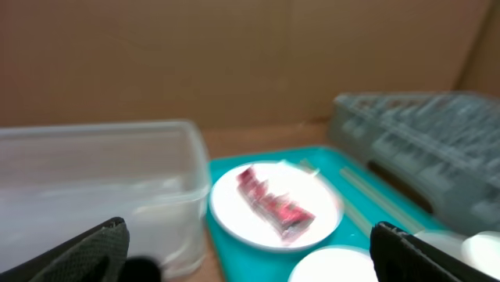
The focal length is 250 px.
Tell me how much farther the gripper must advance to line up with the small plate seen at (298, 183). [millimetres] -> 287 mm
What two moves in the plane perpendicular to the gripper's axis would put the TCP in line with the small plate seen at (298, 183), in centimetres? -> right 8.0 cm, then down 18.3 cm
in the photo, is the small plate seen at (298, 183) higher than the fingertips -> yes
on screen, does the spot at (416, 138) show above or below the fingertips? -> above
